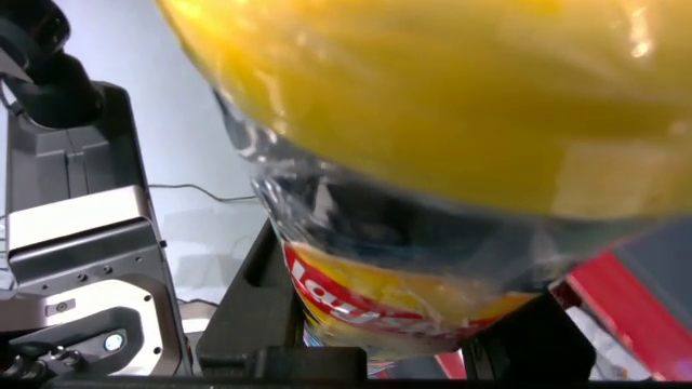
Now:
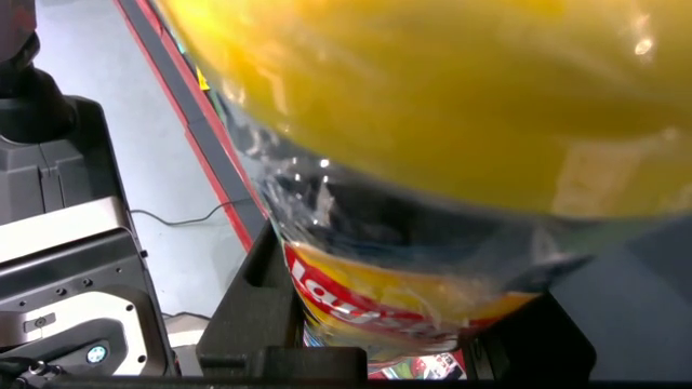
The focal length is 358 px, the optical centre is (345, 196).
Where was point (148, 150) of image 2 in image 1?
[200, 128]
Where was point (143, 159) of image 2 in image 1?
[194, 136]
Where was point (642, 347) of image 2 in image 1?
out of view
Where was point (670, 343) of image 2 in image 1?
out of view
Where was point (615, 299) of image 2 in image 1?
out of view
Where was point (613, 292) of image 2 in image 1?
out of view
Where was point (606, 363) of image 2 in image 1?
out of view
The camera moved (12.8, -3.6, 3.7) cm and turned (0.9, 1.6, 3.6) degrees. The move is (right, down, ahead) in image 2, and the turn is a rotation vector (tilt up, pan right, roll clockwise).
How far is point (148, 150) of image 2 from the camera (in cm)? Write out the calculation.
In image 1: (200, 128)
Lens distortion: small
Corrected for the turn = (200, 128) rotated by (-0.9, -1.6, -3.6) degrees = (185, 143)
Disparity in x = 185 - 148 = 37 px
Pixels from centre = 185 - 345 = -160 px
Depth = (focal length × move right - pixels from centre × move ahead) / disparity = (358 × 12.8 - (-160) × 3.7) / 37 = (4582.4 - (-592)) / 37 = 5174.4 / 37 = 139.8 cm
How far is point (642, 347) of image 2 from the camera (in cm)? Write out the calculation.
In image 1: out of view, so can't triangulate
Depth ≈ 24.1 cm
